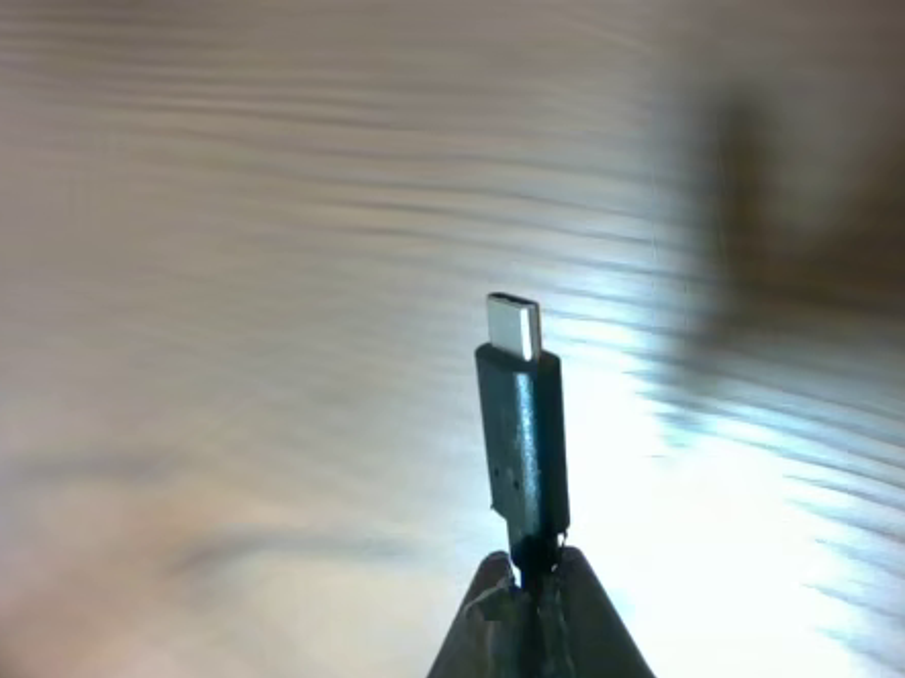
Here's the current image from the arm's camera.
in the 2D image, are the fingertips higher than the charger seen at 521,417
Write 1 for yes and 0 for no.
0

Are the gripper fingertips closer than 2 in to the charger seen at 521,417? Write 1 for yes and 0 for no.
1

